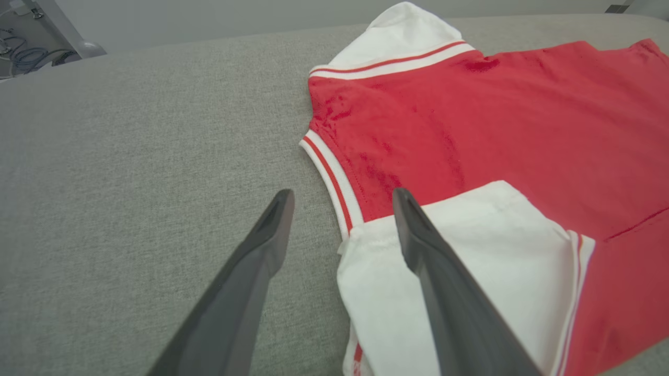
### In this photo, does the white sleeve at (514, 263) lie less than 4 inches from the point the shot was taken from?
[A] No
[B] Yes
A

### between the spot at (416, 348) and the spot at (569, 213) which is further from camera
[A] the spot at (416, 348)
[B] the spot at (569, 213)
B

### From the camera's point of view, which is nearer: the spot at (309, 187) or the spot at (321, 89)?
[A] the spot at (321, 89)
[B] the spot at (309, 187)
B

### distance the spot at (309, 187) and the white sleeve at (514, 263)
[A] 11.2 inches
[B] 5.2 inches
B

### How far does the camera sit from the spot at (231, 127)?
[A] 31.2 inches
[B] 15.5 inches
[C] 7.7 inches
C

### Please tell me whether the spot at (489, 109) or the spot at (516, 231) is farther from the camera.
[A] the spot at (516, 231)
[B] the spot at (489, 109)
B

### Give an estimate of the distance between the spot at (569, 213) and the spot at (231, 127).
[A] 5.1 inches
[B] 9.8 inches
B

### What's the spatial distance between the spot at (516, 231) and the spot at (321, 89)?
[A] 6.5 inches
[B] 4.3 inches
A

